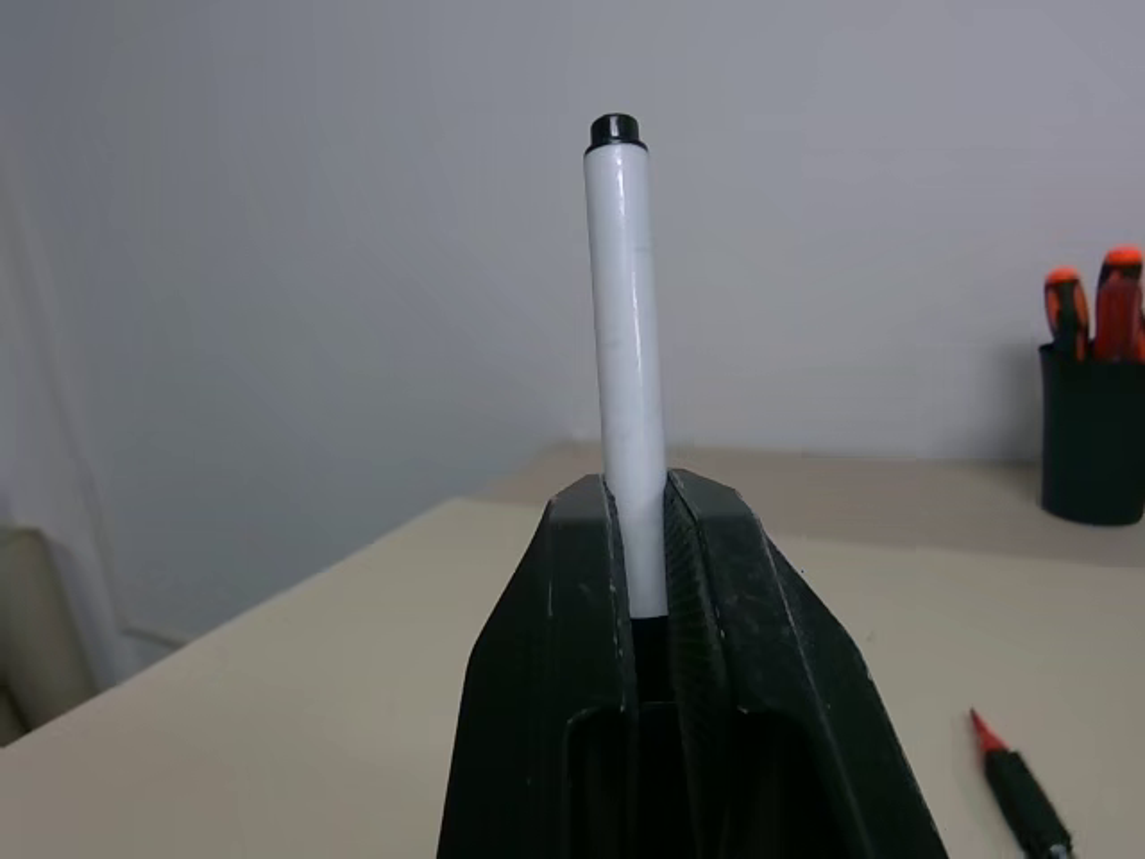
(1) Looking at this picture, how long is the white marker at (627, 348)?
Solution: 69 millimetres.
